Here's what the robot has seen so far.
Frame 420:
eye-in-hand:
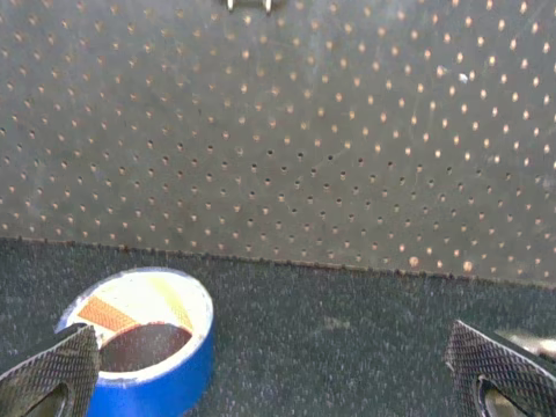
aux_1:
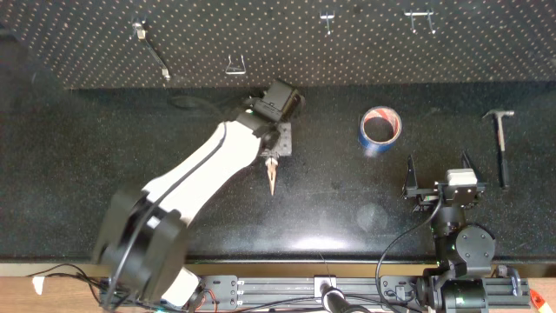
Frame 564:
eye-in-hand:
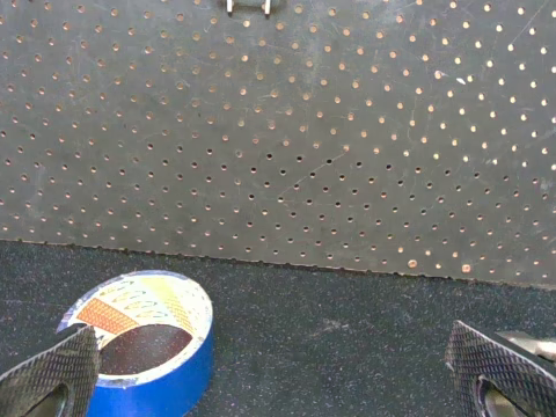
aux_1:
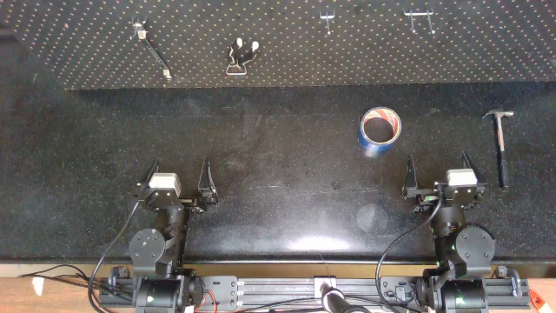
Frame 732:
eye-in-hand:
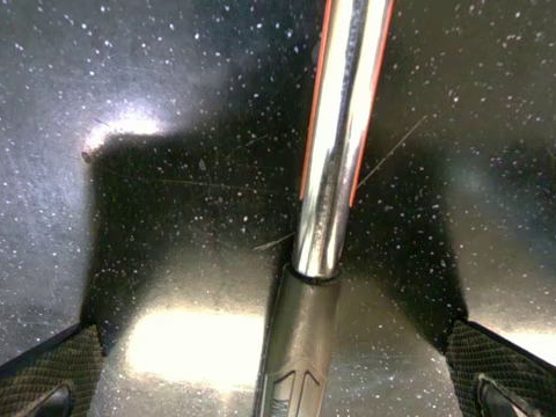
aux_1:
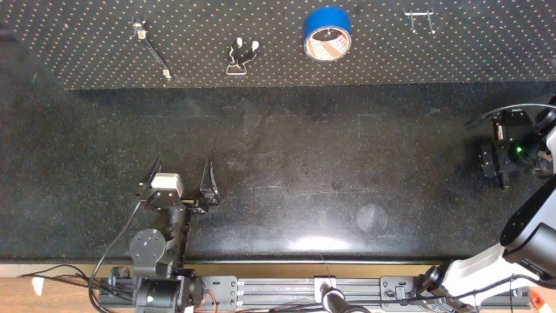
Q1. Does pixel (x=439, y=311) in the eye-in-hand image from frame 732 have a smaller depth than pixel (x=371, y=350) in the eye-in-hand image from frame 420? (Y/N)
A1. Y

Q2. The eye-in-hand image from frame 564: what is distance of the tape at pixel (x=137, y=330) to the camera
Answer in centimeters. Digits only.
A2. 28

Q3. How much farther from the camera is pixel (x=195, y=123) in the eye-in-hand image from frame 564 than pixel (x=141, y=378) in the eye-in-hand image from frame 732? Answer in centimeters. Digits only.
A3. 21

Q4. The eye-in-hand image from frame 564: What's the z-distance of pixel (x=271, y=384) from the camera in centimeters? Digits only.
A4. 25

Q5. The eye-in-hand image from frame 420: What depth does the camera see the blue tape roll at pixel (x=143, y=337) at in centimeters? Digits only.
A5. 27

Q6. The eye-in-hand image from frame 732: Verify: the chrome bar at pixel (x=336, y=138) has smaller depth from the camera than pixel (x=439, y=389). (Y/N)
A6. Y

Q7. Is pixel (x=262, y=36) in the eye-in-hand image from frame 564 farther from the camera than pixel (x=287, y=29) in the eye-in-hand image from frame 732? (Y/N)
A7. Y

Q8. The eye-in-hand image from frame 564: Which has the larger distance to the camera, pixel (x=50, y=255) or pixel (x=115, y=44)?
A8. pixel (x=50, y=255)

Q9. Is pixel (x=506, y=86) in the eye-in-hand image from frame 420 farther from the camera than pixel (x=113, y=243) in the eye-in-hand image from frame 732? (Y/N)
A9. Y

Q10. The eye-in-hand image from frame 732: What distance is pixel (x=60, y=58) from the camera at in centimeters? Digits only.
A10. 7

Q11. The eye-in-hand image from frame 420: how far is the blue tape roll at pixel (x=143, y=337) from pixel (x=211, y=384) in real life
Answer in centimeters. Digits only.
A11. 7

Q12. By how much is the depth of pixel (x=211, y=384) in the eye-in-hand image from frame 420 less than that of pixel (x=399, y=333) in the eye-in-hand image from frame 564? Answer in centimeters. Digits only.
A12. 6

